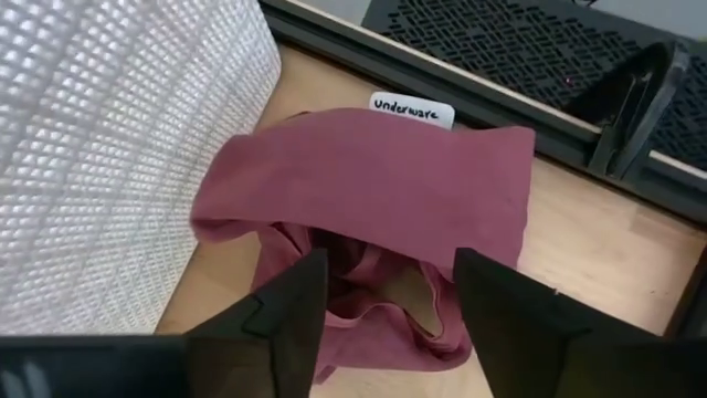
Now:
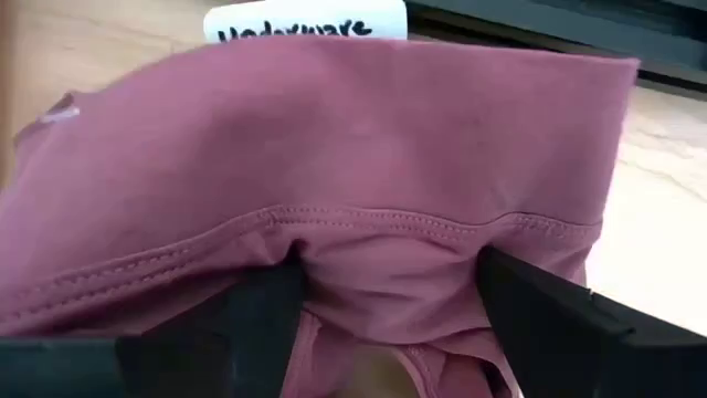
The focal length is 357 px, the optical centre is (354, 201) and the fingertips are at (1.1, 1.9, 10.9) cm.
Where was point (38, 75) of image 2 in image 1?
[283, 102]
